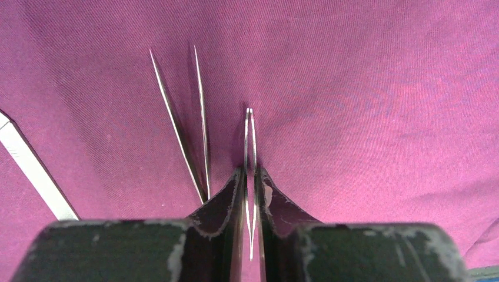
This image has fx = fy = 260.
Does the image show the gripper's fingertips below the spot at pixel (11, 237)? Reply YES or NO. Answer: NO.
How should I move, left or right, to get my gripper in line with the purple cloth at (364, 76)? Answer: I'm going with right.
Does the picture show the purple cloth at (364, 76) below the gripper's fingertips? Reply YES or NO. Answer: NO.
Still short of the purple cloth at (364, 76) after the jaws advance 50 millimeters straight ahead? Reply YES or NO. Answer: NO.
